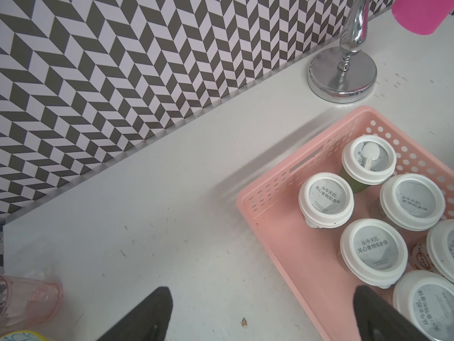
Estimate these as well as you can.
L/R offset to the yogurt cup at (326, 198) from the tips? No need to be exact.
right: 0.11 meters

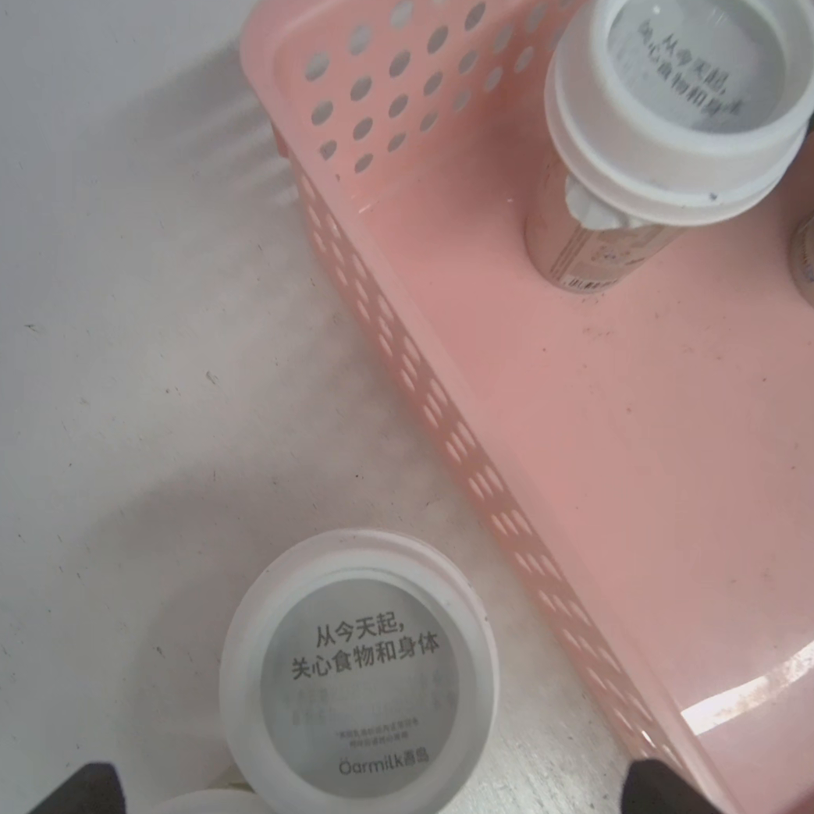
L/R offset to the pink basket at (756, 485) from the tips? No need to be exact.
right: 0.17 meters

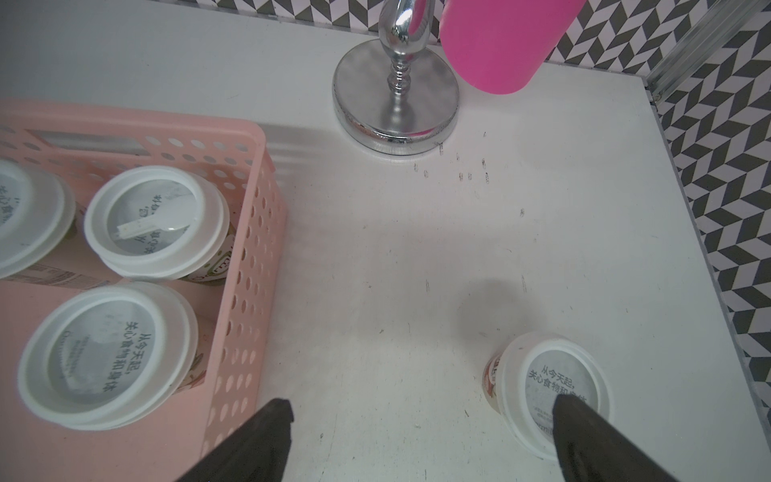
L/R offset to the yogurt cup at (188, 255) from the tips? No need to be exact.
left: 0.14 meters

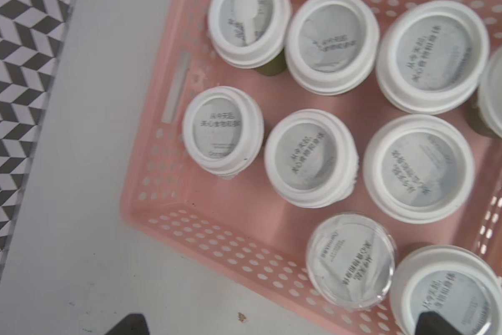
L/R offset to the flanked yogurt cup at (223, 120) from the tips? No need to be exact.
left: 0.03 meters

